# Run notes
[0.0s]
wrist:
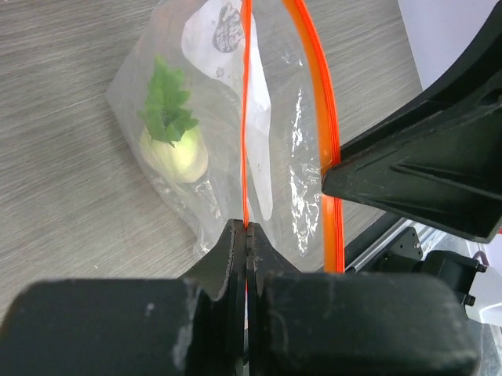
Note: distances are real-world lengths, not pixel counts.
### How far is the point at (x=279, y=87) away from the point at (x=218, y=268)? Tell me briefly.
Straight line: 368 mm.

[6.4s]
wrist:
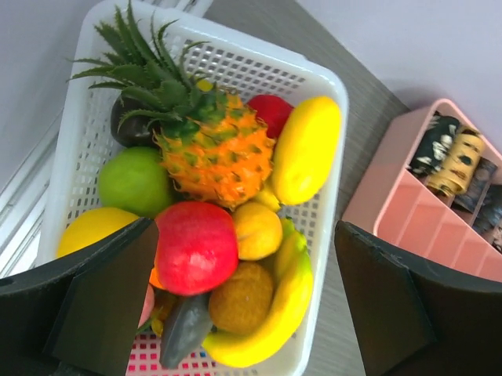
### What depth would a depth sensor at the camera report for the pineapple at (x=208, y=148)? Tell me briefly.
Roughly 248 mm from the viewpoint.

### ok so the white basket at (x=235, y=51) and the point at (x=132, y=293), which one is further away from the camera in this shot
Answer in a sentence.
The white basket at (x=235, y=51) is more distant.

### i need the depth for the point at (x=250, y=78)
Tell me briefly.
Looks like 345 mm.

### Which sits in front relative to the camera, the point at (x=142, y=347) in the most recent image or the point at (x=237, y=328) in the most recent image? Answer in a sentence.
The point at (x=237, y=328) in the most recent image is nearer.

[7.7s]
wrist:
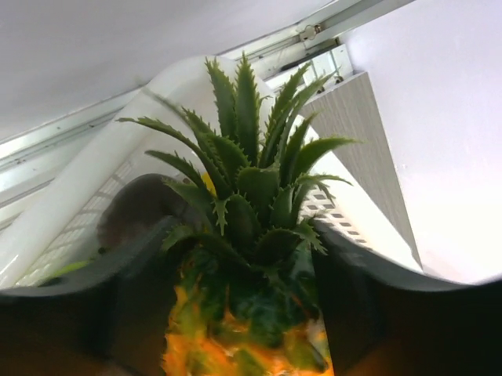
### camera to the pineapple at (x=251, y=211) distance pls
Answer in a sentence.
That's 103 mm.

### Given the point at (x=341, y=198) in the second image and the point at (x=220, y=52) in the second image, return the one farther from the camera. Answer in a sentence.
I'd go with the point at (x=341, y=198) in the second image.

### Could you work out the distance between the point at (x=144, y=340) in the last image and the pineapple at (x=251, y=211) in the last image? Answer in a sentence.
I get 48 mm.

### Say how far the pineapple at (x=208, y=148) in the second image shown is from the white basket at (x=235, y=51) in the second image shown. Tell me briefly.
About 118 mm.

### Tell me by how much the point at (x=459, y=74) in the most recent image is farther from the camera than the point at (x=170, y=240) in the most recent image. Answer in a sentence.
The point at (x=459, y=74) in the most recent image sits 146 mm further back.

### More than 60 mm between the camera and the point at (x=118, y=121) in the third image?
yep

